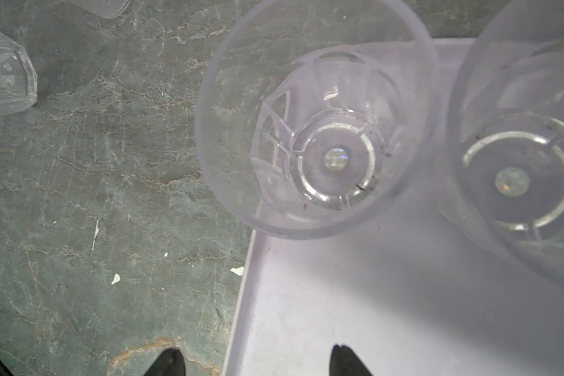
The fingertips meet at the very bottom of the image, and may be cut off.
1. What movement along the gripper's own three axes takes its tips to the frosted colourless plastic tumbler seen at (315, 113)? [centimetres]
About 4.1 centimetres right, 4.6 centimetres up and 13.0 centimetres forward.
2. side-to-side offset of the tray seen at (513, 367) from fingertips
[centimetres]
I'd say 12.4 centimetres right.
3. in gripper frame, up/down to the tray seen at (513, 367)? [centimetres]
4.3 centimetres down relative to the gripper axis.
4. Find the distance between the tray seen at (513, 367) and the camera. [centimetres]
13.8 centimetres from the camera.
